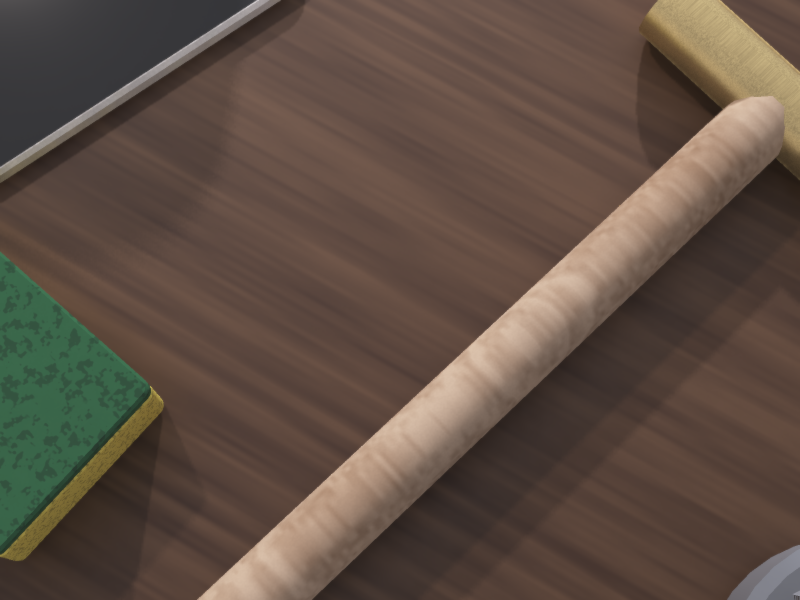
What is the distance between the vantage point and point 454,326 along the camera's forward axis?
0.453 m

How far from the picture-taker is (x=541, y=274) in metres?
0.458

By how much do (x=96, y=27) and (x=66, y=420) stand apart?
0.150m

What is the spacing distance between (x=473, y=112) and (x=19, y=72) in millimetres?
164

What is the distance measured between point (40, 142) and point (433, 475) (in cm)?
18.2

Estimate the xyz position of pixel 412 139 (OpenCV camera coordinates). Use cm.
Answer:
(0.5, -5.8, 47.1)

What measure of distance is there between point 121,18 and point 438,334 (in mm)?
163

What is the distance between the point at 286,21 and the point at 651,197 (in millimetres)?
150

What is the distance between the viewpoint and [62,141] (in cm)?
46.7

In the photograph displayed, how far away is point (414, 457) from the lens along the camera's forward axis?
1.363 feet

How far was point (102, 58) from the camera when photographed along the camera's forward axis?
1.541ft

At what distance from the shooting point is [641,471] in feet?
1.445

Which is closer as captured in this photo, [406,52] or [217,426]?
[217,426]

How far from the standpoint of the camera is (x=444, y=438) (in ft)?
1.372

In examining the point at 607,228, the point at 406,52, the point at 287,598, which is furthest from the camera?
the point at 406,52

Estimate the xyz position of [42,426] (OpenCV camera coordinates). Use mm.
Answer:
(-112, 40, 411)

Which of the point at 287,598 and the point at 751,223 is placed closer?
the point at 287,598

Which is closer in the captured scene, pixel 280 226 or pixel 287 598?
pixel 287 598

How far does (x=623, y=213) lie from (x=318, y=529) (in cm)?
14.6

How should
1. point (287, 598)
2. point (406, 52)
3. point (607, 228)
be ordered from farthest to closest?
point (406, 52)
point (607, 228)
point (287, 598)

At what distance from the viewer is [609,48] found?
1.580ft

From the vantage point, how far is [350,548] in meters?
0.412

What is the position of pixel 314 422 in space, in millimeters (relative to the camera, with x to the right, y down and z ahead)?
(-29, 42, 444)
